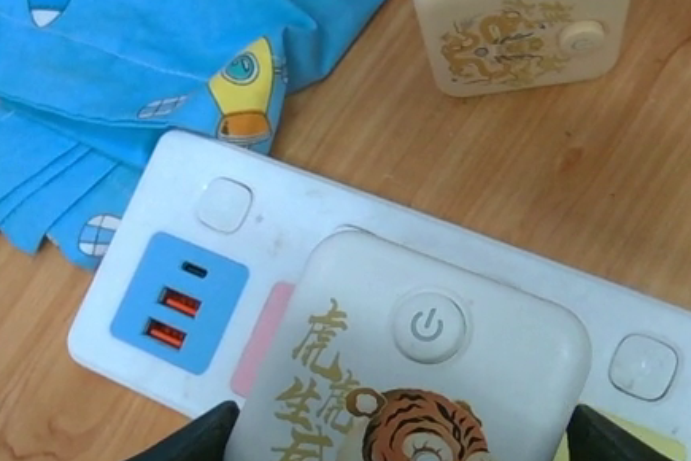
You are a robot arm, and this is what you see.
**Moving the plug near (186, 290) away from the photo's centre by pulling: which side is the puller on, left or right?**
Left.

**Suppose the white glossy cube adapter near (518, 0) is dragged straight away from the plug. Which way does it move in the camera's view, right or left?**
Right.

